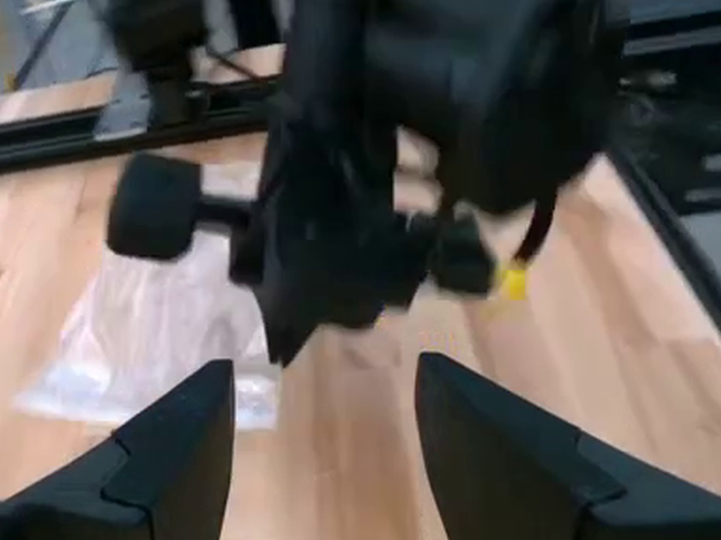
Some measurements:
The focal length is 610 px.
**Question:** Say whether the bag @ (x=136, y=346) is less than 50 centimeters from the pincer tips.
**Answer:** Yes

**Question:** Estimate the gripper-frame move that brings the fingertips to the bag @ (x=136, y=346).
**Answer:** 10.8 centimeters to the left, then 13.5 centimeters down, then 29.7 centimeters forward

